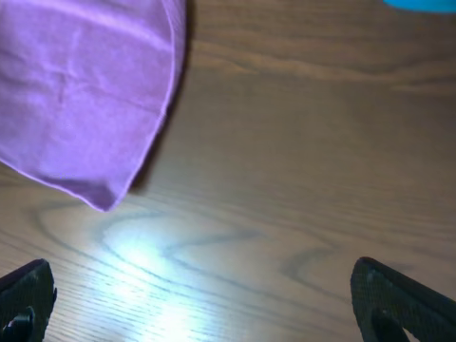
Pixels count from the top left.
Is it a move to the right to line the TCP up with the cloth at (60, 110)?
No
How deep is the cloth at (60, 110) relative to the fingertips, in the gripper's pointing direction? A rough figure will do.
33 cm.
